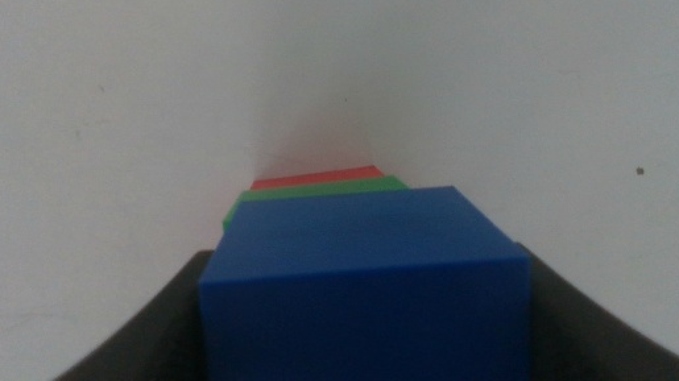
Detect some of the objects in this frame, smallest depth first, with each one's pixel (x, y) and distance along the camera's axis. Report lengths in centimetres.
1. green block: [367, 185], 23.2 cm
2. red block: [367, 172], 25.0 cm

